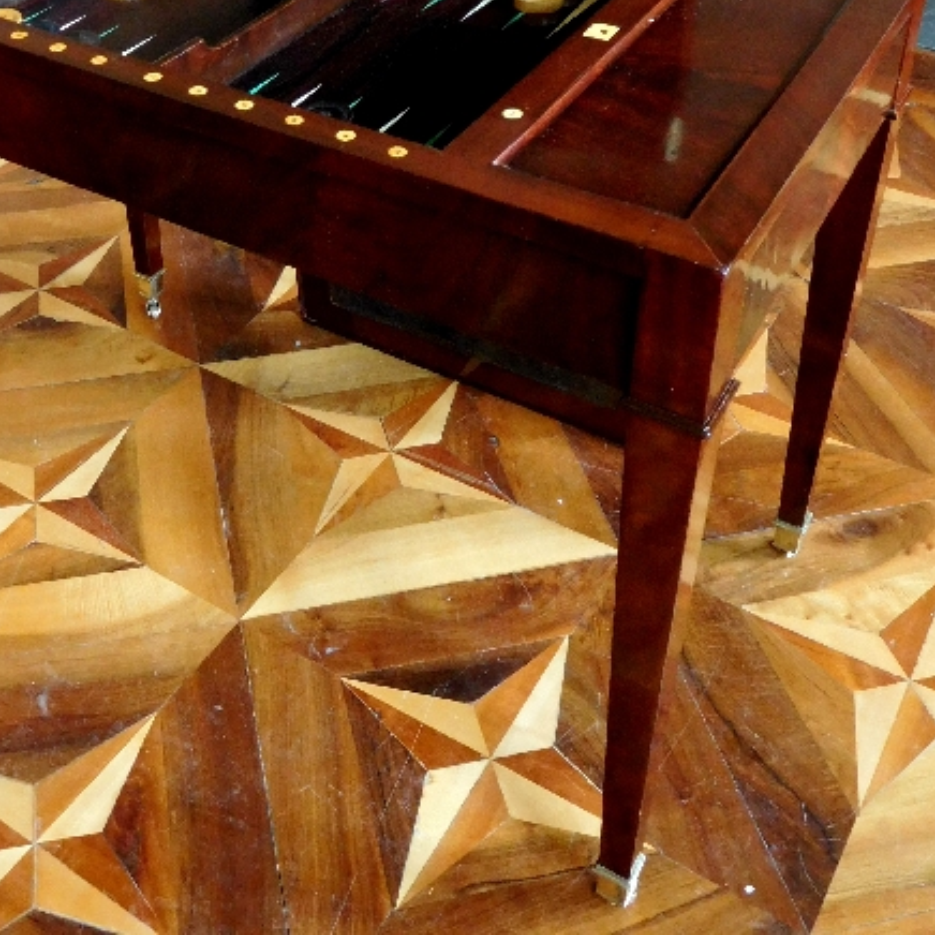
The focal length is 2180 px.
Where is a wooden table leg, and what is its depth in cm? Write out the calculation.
Pixel: (646, 627)
Opposite edges: (612, 901), (672, 429)
Apparent span = sqrt((672 - 612)^2 + (901 - 429)^2) = 476 px
Real span ≈ 48.7 cm
Depth = focal length * real span / apparent span = 2180 * 48.7 / 476 = 223.0 cm
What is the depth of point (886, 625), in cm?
280.4
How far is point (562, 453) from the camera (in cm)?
312.8
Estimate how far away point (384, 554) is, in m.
2.952
